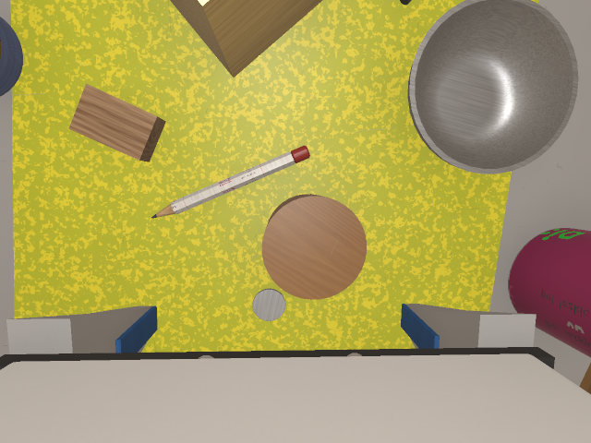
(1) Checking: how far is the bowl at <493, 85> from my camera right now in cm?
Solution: 20
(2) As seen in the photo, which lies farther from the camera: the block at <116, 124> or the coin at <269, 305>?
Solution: coin
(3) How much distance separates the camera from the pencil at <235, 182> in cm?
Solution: 20
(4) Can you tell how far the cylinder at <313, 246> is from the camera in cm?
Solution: 17
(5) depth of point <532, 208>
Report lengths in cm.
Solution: 22
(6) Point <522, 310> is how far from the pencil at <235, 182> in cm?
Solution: 21
